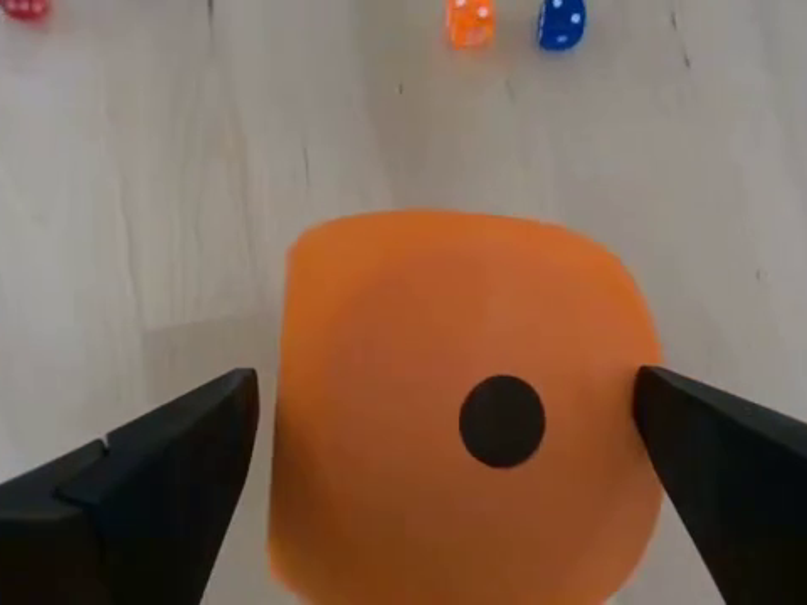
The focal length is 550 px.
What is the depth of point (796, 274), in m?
0.176
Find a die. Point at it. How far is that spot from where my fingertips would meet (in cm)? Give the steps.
Where the fingertips would meet: at (456, 393), depth ≈ 10.9 cm
Die: at (560, 41), depth ≈ 18.2 cm
Forward = object depth − fingertip depth = 18.2 − 10.9 = 7.3 cm
Right of the fingertips ≈ 4.2 cm
Down from the fingertips ≈ -10.5 cm
Distance = √(forward² + right² + down²) = √(7.3² + 4.2² + (-10.5)²) = 13.5 cm
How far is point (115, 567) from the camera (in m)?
0.062
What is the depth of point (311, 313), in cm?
10.3
